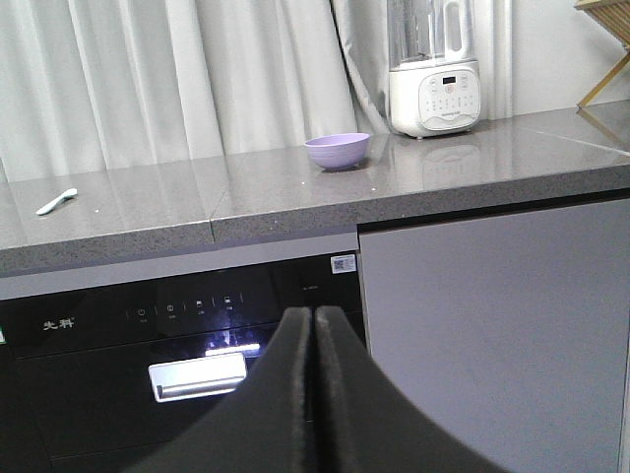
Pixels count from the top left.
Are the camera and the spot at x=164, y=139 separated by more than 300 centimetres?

no

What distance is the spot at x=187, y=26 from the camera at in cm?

approx. 127.0 centimetres

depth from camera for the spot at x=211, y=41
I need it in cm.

approx. 131.4 centimetres

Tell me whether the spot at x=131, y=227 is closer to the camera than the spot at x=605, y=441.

yes

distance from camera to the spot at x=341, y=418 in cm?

approx. 7.3 centimetres

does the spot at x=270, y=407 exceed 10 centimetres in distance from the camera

no

